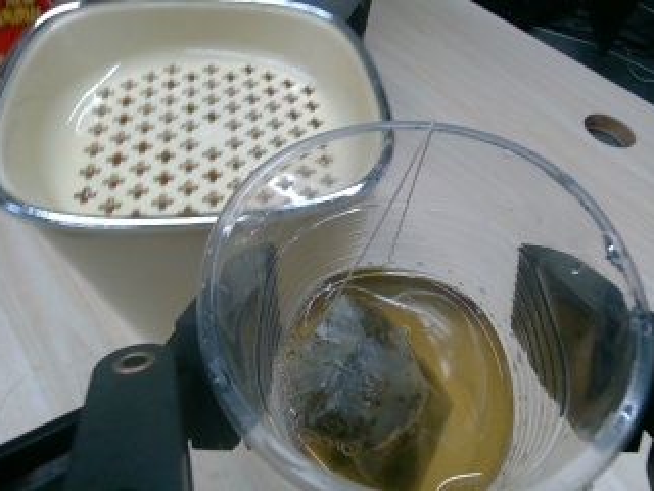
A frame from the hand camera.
Estimate depth: pixel 195,185.

18.0 cm

From the camera's point of view, which is nearer: pixel 509,35 or pixel 1,342?

pixel 1,342

Judge whether pixel 5,27 lies more than 45 cm away from the camera. Return a boolean.

false

If you stretched a string from pixel 1,342 straight to pixel 5,27, how long would it be?

16.7 cm

How far is pixel 162,33 from where the picture was taken?

22.2 cm

